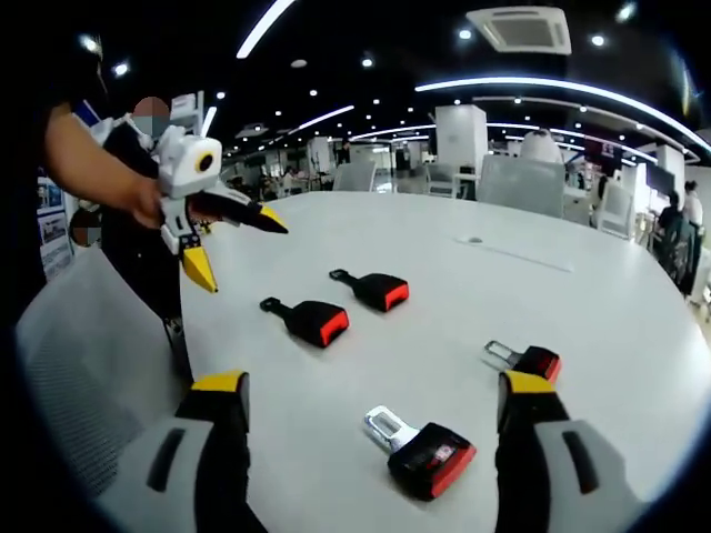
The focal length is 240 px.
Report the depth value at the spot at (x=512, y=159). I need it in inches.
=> Around 35.2 in.
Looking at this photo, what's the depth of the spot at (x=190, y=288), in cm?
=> Around 41.7 cm.
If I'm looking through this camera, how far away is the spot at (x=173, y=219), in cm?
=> Around 18.6 cm.
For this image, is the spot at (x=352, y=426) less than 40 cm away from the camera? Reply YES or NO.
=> YES.
